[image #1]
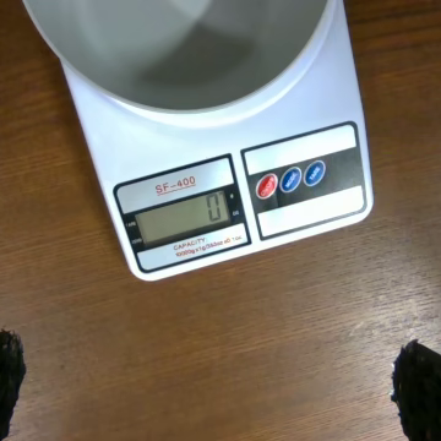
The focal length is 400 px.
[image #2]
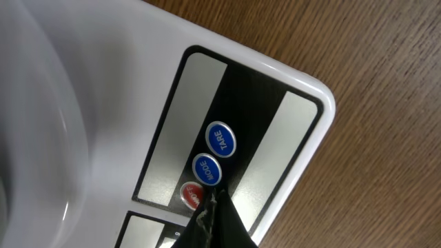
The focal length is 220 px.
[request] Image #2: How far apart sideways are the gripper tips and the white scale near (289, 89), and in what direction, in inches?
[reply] right 1.0
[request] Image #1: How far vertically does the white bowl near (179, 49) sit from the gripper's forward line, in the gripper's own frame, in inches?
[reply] up 2.5
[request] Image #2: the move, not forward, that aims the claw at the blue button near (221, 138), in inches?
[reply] right 0.0 and up 1.2
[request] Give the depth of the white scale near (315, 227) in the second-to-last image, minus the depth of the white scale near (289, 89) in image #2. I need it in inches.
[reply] 6.3
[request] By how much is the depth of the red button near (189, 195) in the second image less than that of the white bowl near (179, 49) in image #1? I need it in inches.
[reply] 3.8
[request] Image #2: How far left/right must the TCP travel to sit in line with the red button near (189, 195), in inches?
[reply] left 0.5
